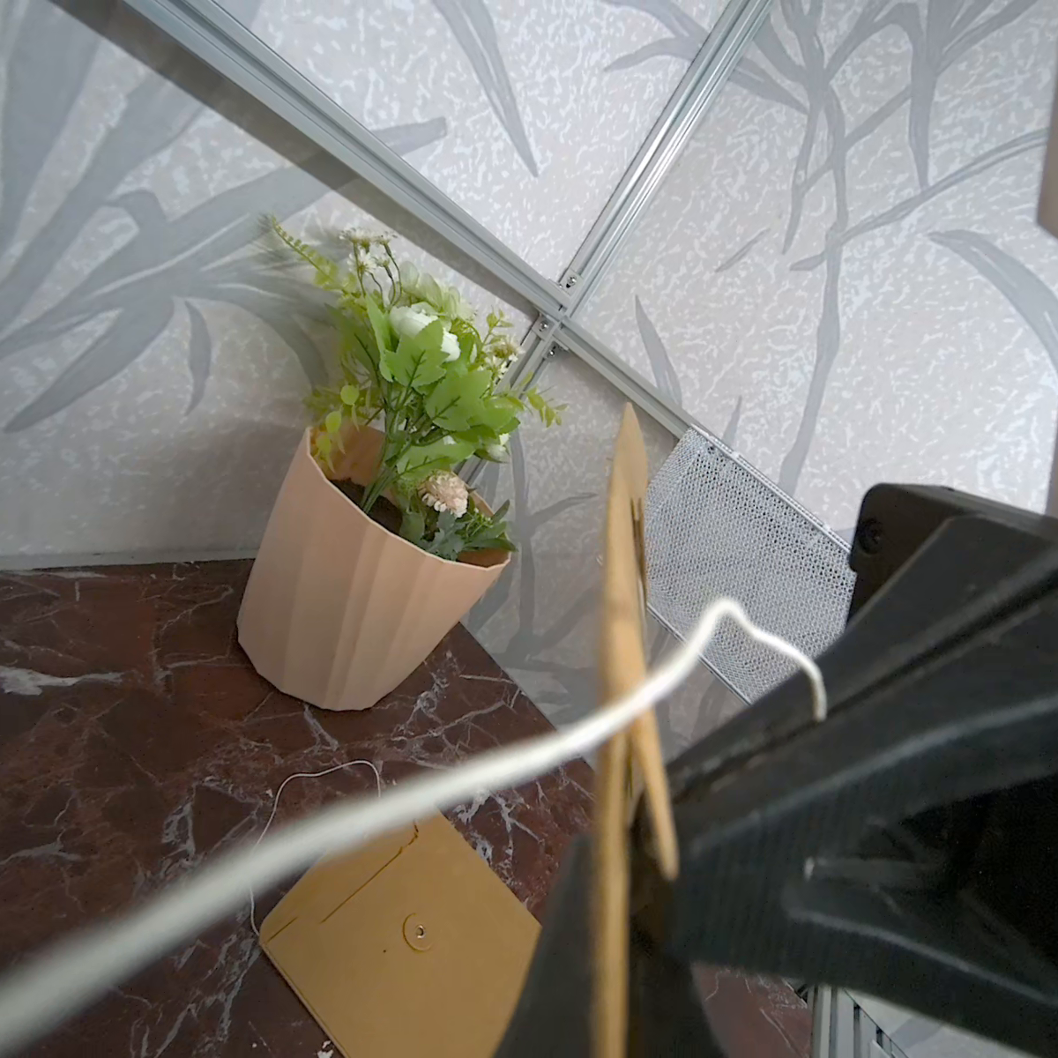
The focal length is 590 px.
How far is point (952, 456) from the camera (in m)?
0.65
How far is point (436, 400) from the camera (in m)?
0.50
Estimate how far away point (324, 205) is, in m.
0.50
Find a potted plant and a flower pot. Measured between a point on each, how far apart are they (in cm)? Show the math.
Potted plant: at (383, 548), depth ≈ 44.7 cm
Flower pot: at (348, 607), depth ≈ 46.7 cm
Difference in the image plane ≈ 5.7 cm
Depth difference = 46.7 - 44.7 = 2.0 cm
Straight-line distance = sqrt(difference in the image plane^2 + depth difference^2) = sqrt(5.7^2 + 2.0^2) = 6.0 cm
